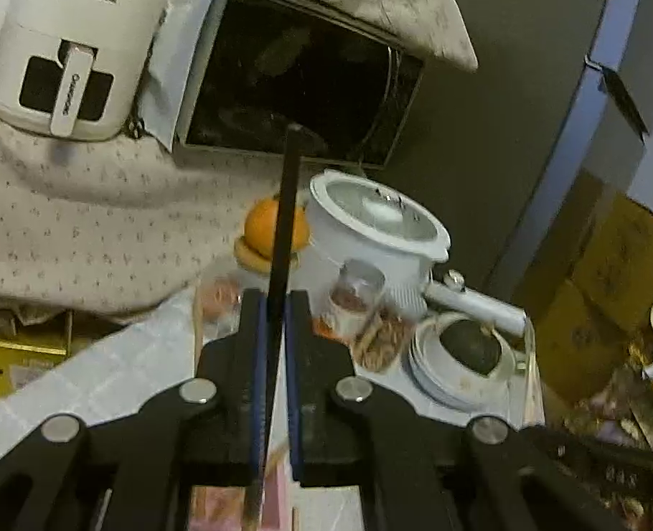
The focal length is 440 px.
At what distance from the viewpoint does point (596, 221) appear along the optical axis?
1.122 meters

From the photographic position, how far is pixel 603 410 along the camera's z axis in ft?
2.099

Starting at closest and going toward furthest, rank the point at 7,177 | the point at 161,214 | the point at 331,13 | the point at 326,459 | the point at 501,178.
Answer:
the point at 326,459 → the point at 7,177 → the point at 331,13 → the point at 161,214 → the point at 501,178

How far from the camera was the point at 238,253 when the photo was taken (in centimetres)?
52.7

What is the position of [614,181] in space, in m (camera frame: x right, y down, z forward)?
(0.858, -0.203, 1.084)

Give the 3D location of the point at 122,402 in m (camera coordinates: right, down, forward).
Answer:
(-0.207, 0.151, 0.414)

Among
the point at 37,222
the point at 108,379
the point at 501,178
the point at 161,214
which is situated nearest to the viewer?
the point at 108,379

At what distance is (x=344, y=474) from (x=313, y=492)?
40.0cm

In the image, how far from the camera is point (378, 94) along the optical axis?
752mm

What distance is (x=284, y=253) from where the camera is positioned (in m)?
0.130

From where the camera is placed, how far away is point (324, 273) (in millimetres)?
622

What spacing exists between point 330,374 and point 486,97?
0.951 metres

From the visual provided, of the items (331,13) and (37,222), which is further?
(331,13)

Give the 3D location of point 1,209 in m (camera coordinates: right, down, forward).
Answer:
(-0.458, -0.063, 0.498)

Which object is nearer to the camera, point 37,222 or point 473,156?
point 37,222

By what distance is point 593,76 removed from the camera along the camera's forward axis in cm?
69.6

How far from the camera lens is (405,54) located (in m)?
0.733

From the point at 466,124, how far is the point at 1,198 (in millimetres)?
921

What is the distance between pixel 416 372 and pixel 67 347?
52.5cm

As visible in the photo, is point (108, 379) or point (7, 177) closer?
point (108, 379)

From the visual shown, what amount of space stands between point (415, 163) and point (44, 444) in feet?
3.450

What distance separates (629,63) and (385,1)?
541 millimetres

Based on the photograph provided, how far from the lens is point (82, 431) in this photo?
67 mm
